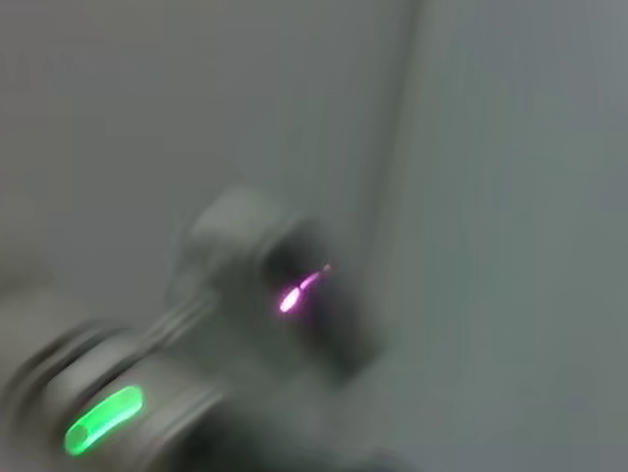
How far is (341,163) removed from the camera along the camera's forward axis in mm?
856

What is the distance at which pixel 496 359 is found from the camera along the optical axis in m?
0.742

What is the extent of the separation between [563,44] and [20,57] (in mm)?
360

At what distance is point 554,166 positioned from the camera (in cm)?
72.6

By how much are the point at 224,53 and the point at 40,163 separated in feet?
0.496

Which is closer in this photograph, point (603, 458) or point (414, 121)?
point (603, 458)

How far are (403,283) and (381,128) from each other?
4.84 inches

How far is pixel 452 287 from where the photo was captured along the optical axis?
800 millimetres

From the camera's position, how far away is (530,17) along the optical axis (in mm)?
778

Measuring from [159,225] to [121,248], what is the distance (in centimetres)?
3.2

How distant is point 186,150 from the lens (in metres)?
0.806

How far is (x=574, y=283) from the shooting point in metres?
0.688

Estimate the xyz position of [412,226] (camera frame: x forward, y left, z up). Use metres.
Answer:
(0.857, -0.076, 0.007)

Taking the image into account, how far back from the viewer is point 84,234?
30.79 inches

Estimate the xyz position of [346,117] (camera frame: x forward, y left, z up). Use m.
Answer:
(0.855, -0.025, 0.091)

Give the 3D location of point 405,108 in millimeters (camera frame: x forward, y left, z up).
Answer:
(872, -72, 100)

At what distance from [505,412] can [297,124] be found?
0.270m

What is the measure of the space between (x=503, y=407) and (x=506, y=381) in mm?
17

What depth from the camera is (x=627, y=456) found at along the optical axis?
620mm
